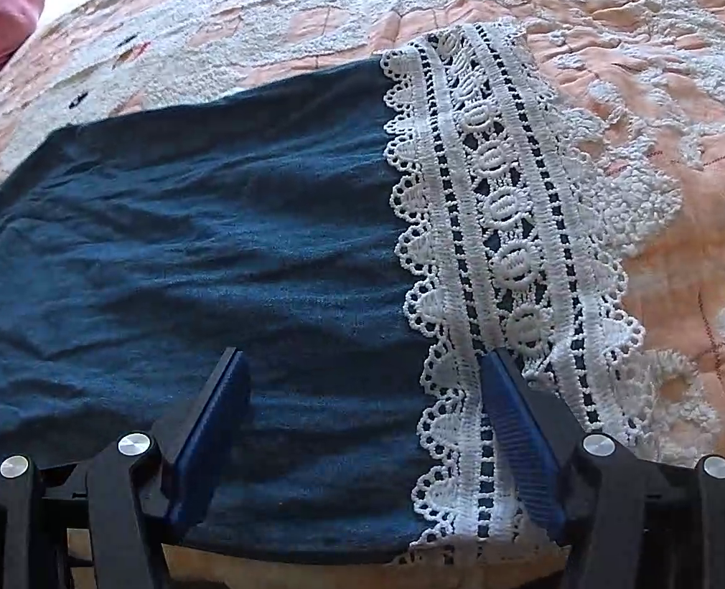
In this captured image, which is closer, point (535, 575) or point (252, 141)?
point (535, 575)

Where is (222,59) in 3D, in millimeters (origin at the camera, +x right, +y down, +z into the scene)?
(-102, -166, 272)

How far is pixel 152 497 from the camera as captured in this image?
0.064 meters

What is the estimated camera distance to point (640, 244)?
0.393 feet

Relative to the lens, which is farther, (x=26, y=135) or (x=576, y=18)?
(x=26, y=135)

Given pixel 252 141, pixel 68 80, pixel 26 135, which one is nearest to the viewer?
pixel 252 141

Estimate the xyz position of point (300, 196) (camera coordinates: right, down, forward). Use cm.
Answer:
(-2.3, -3.5, 15.6)

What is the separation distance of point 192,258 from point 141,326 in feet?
0.105

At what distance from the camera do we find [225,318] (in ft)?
0.449

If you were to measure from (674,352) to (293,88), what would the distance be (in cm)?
18.9

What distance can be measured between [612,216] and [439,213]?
0.059 meters

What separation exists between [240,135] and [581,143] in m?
0.147

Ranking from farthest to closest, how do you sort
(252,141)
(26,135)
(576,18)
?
(26,135) > (576,18) > (252,141)

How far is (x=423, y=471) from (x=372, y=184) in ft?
0.307

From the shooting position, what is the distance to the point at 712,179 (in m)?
0.124

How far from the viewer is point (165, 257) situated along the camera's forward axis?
161 millimetres

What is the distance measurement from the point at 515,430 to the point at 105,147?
0.249m

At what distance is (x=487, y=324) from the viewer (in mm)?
114

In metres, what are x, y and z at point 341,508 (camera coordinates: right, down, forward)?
(-0.006, 0.057, 0.107)

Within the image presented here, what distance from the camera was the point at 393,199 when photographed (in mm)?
141

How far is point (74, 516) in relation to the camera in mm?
62

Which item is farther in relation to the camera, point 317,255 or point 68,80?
point 68,80

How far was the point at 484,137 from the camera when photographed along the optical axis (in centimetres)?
13.7
